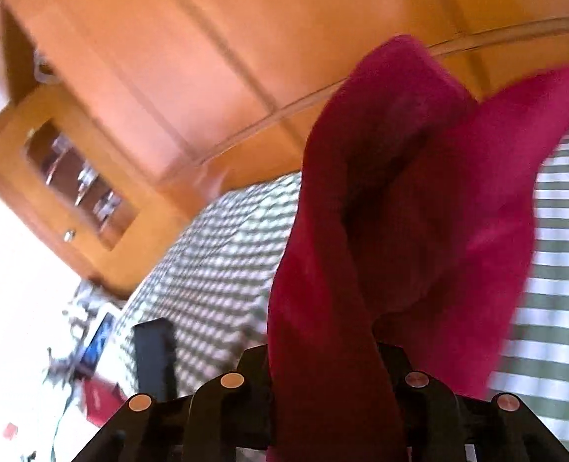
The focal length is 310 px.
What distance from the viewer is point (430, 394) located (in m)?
0.067

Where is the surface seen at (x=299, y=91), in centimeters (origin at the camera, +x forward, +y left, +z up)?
(51.7, -2.1, 25.2)

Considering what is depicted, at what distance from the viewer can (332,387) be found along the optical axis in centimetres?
7.5

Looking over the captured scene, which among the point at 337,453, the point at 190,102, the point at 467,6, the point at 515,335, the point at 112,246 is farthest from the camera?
the point at 112,246

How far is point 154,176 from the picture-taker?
1.080 m

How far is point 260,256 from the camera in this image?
53.1cm

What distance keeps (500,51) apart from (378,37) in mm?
175

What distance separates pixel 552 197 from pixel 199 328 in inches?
21.68

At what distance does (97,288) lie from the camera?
193.5 centimetres

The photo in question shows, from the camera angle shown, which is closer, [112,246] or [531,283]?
[531,283]

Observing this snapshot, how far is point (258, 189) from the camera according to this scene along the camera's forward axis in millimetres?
743

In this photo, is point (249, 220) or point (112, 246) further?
point (112, 246)

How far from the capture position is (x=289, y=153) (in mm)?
661

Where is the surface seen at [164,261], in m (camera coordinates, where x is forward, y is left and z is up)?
(0.899, 0.372, -0.090)

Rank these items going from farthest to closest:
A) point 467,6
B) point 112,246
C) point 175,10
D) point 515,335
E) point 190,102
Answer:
point 112,246 > point 190,102 > point 175,10 > point 467,6 > point 515,335

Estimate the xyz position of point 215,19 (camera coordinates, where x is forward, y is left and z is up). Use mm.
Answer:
(453, 138, 384)

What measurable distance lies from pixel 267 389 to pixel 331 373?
0.064 ft

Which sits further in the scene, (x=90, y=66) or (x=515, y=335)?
(x=90, y=66)

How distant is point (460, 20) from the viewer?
28.1cm

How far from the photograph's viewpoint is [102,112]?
0.892 metres

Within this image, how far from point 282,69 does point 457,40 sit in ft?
0.980

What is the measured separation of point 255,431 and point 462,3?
0.455m

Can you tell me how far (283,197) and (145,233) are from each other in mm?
1945
